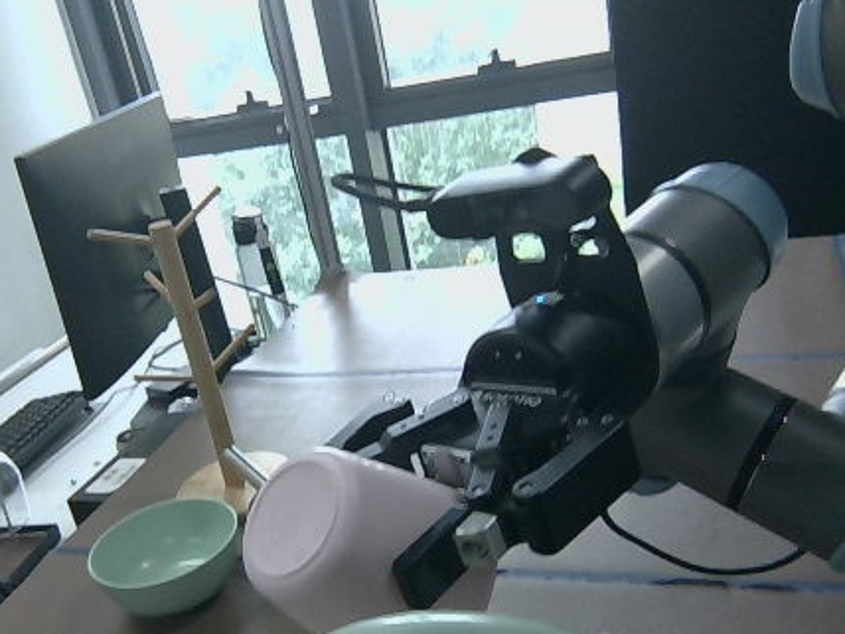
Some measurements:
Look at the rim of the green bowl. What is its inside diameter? 4.9 inches
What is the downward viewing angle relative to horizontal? 20 deg
